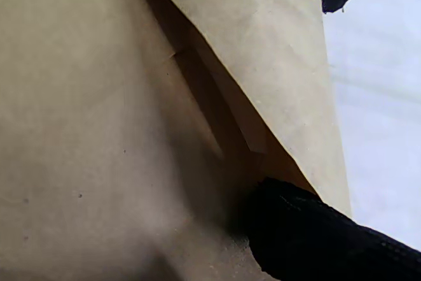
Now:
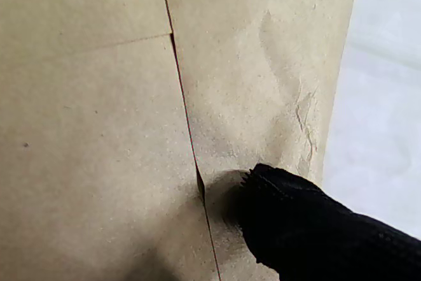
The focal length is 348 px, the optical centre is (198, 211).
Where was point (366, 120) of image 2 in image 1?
[395, 163]
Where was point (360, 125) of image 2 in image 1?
[389, 169]
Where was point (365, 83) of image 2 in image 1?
[391, 126]
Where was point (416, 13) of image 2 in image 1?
out of view
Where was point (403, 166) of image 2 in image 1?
out of view
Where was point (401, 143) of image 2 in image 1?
out of view
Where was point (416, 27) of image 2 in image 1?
out of view
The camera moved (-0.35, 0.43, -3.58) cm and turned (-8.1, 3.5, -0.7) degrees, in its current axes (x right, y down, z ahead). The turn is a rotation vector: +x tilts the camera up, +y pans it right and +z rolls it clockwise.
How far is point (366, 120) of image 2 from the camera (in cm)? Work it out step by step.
In image 1: (395, 163)
Lens distortion: small
Without the rotation = (395, 163) rotated by (8.1, -3.5, 0.7) degrees = (374, 116)
Disparity in x = 374 − 366 = 8 px, too small to triangulate
Depth ≈ 62.7 cm
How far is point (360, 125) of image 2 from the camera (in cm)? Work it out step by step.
In image 1: (389, 169)
Lens distortion: small
Without the rotation = (389, 169) rotated by (8.1, -3.5, 0.7) degrees = (368, 122)
Disparity in x = 368 − 360 = 8 px, too small to triangulate
Depth ≈ 62.3 cm
